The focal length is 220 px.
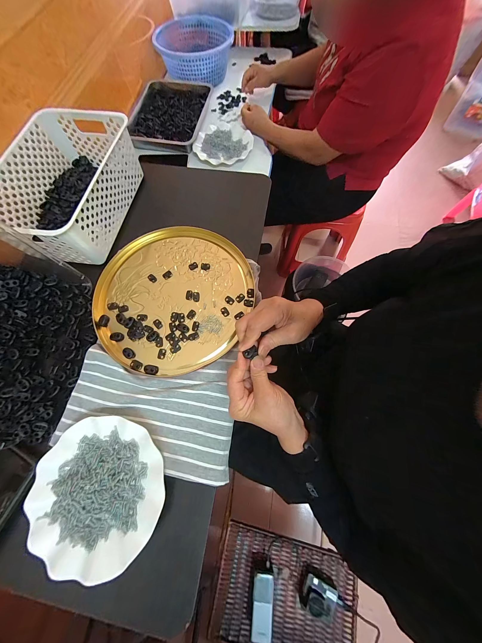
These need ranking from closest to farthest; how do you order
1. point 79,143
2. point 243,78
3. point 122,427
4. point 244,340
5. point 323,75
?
point 244,340 → point 122,427 → point 79,143 → point 323,75 → point 243,78

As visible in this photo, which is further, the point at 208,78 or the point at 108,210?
the point at 208,78

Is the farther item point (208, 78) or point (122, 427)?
point (208, 78)

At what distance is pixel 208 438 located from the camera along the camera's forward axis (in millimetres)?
336

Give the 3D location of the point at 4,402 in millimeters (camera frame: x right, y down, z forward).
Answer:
(-363, 125, 335)

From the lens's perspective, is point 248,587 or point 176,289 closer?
point 176,289

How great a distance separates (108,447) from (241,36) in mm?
1782

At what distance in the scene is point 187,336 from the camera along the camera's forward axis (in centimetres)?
38.8

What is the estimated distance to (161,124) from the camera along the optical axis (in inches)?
28.61

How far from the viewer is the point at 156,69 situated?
2.625 ft

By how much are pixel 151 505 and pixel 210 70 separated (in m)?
1.251

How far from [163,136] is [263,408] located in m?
0.898

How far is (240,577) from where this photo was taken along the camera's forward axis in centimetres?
60.7

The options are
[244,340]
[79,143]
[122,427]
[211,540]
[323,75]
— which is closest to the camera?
[244,340]

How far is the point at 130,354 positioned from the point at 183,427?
0.505ft

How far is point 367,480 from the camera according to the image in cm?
28.4

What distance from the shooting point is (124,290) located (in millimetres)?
423

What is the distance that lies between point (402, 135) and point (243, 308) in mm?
659

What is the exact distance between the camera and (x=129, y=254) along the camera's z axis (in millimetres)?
447

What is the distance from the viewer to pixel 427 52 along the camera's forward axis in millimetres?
448

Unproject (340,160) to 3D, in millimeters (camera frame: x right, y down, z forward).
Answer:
(301, -484, 657)

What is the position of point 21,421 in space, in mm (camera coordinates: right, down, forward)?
(-337, 153, 334)

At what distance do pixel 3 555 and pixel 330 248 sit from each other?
160.5 cm
